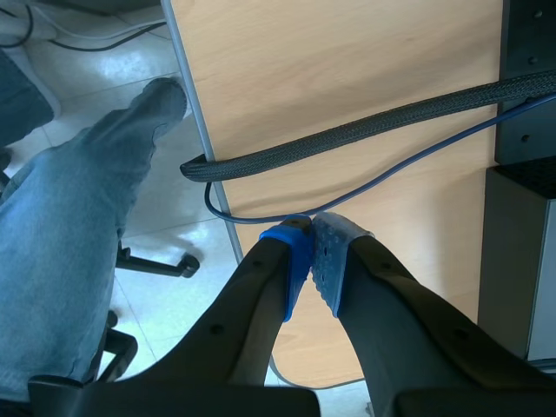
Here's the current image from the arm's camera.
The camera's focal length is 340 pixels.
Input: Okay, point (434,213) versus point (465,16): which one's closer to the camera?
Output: Pretty sure it's point (465,16).
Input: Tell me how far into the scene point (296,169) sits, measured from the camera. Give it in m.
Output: The camera is 0.294 m from point (296,169).
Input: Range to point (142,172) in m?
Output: The depth is 0.618 m.
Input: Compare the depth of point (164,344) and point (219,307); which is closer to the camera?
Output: Going with point (219,307).
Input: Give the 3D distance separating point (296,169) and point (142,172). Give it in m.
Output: roughly 0.420 m
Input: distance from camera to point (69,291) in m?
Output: I'd say 0.521 m.
